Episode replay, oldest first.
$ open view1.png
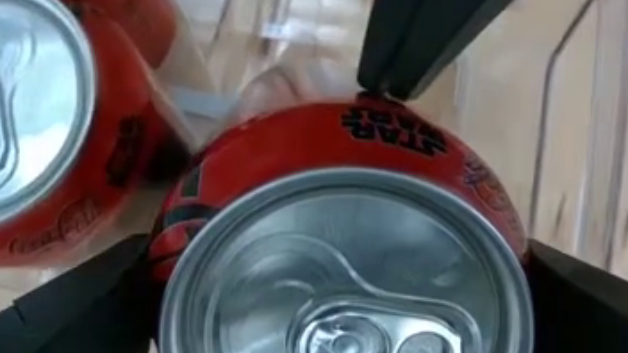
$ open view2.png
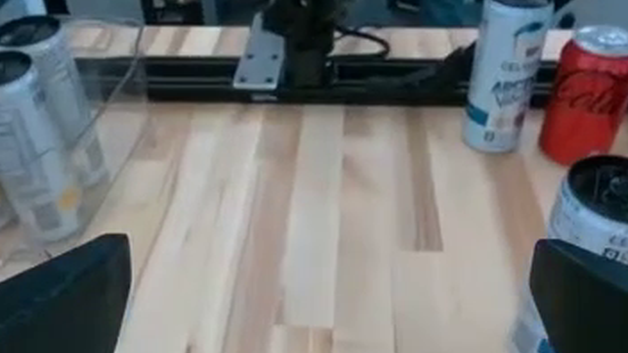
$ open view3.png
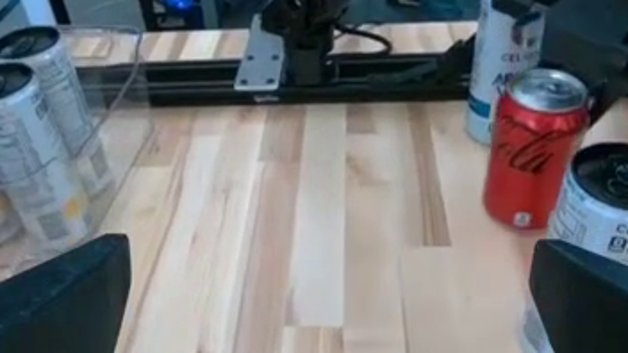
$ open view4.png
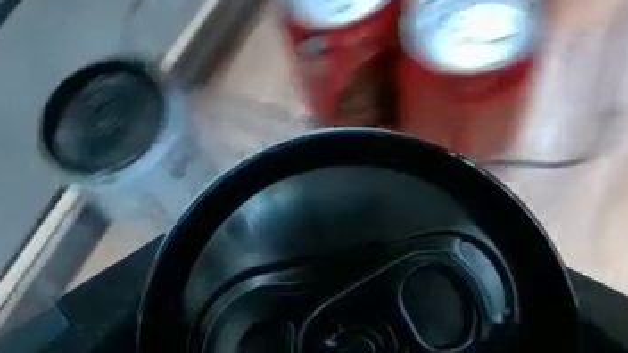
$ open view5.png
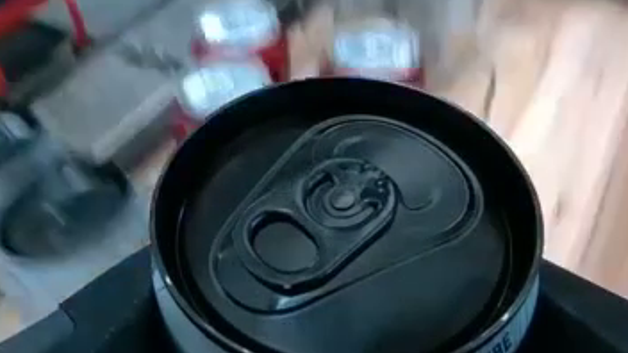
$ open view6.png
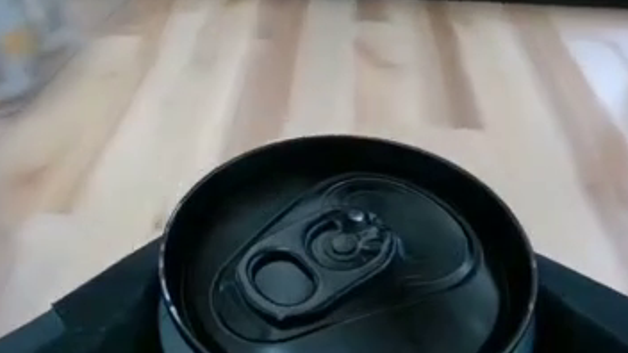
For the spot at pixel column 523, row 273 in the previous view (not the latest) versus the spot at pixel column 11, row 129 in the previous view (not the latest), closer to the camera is the spot at pixel column 523, row 273 in the previous view (not the latest).
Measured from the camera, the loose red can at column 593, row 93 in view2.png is 520 millimeters away.
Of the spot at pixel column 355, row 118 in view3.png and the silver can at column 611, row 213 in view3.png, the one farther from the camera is the spot at pixel column 355, row 118 in view3.png.
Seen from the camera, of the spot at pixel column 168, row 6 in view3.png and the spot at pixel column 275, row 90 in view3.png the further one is the spot at pixel column 168, row 6 in view3.png.
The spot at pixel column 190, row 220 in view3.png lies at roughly 519 millimeters from the camera.
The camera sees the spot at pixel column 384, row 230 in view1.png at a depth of 83 millimeters.
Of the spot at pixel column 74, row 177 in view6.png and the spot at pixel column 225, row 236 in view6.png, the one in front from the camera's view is the spot at pixel column 225, row 236 in view6.png.
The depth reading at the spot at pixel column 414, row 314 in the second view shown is 437 millimeters.
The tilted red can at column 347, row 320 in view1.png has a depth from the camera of 83 millimeters.
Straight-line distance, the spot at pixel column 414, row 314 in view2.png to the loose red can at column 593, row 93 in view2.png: 259 millimeters.
